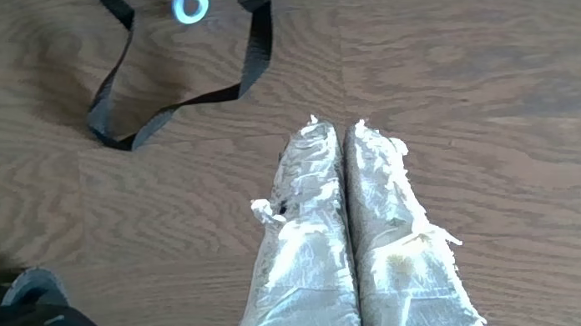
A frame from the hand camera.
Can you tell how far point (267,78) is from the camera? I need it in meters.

Depth: 0.583 m.

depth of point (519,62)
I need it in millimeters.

About 558 mm from the camera.

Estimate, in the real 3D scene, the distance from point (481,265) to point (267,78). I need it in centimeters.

That's roughly 30.3 cm.

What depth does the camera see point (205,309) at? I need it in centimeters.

Around 59.2 cm.

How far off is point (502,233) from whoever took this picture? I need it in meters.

Close to 0.561 m.

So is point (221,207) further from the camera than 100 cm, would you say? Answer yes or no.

No.

